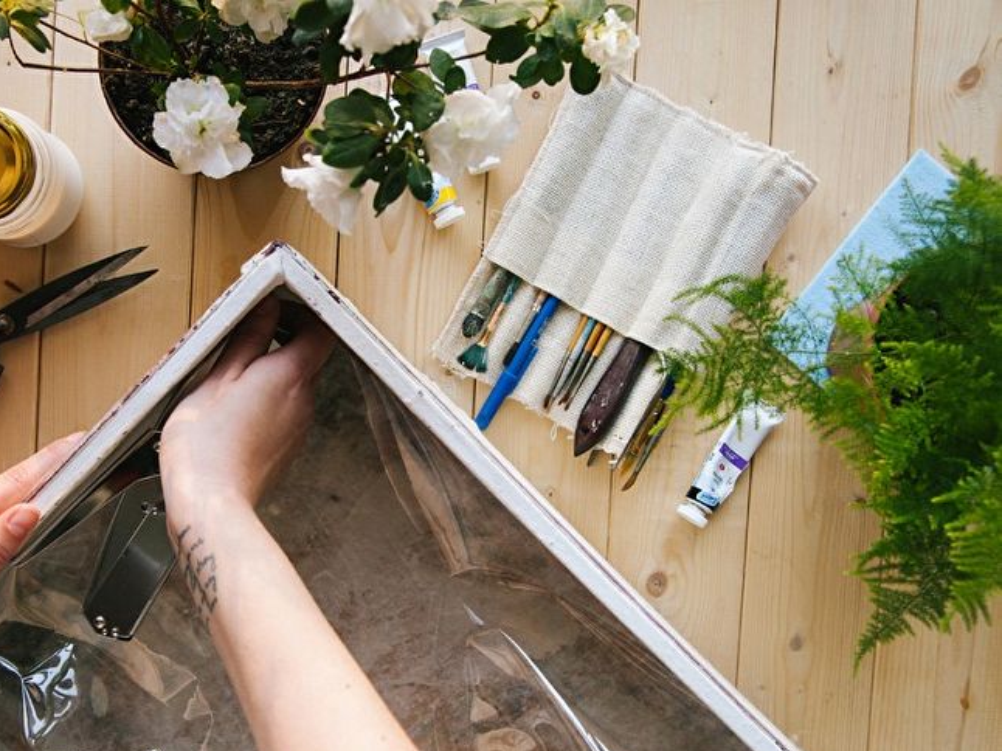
Can you tell how far the rolled canvas pouch at (628, 236) is from the camera?
[A] 0.452 metres
[B] 0.962 metres

B

Looking at this photo, what's the depth of the spot at pixel (360, 539)?
[A] 1.725 metres
[B] 0.910 metres

B

Check whether the distance from the camera to the black flower pot at (253, 64) is below 0.7 metres.
[A] Yes
[B] No

B

Report the depth value at the glass jar at (0, 174).
[A] 0.873 metres
[B] 0.461 metres

A

what depth is the spot at pixel (151, 539) at
[A] 1.272 metres
[B] 0.592 metres
[C] 1.865 metres
[D] 0.868 metres

D

How far from the camera would you say the spot at pixel (810, 672) is?
[A] 0.978 metres
[B] 1.546 metres
[C] 0.619 metres
[D] 0.391 metres

A

distance from camera to the spot at pixel (691, 328)?
[A] 3.143 metres
[B] 5.760 metres
[C] 1.715 metres
[D] 0.936 metres

D

The rolled canvas pouch at (628, 236) and the glass jar at (0, 174): distance?
[A] 0.235 metres
[B] 1.203 metres
[C] 0.698 metres
[D] 0.405 metres

D

